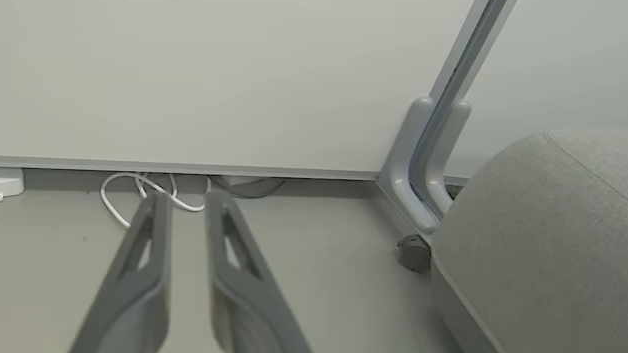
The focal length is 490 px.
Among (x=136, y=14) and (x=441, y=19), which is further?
(x=441, y=19)

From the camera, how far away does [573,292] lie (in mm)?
544

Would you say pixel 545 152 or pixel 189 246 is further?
pixel 189 246

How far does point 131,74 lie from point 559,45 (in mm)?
732

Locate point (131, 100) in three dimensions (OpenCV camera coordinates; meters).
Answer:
(-0.275, -0.117, 0.706)

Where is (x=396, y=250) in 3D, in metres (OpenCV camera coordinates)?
(0.143, 0.133, 0.923)

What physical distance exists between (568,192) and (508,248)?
91 millimetres

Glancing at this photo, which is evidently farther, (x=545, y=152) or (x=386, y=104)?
(x=386, y=104)

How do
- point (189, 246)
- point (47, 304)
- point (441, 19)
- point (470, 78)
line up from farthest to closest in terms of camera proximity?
point (470, 78) > point (441, 19) > point (189, 246) > point (47, 304)

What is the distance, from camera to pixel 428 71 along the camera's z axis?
87.5 cm

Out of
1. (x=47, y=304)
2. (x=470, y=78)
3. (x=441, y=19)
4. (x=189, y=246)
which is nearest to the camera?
(x=47, y=304)

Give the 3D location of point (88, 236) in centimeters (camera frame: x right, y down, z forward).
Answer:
(-34.7, 9.6, 70.7)

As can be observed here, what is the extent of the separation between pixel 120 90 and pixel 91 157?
5.20 inches

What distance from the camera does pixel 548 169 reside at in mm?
613

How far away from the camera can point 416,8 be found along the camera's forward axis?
0.792m

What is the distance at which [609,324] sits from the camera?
0.509 meters

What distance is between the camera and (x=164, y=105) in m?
0.730

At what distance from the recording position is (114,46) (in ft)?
2.125

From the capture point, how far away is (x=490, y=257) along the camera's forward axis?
0.646 metres

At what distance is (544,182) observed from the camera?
0.606 meters

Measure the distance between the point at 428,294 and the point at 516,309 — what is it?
10.16 inches

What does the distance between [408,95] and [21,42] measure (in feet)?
2.060

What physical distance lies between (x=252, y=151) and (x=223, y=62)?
0.589 ft
